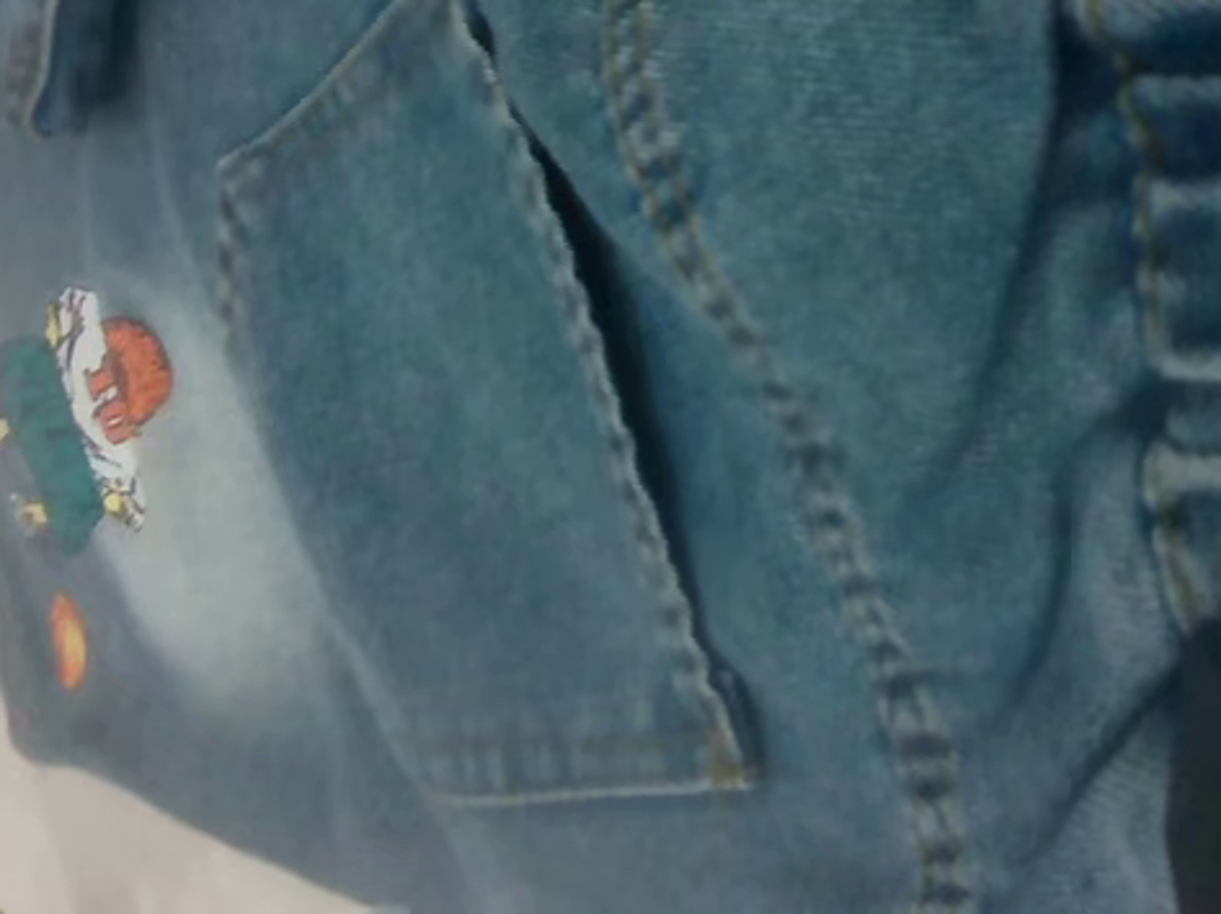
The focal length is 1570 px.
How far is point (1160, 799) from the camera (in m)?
0.136
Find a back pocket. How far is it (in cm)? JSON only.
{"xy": [509, 649], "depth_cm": 23.4}
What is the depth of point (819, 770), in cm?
18.4
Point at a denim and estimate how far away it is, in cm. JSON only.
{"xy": [806, 215], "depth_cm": 14.8}
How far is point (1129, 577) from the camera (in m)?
0.136
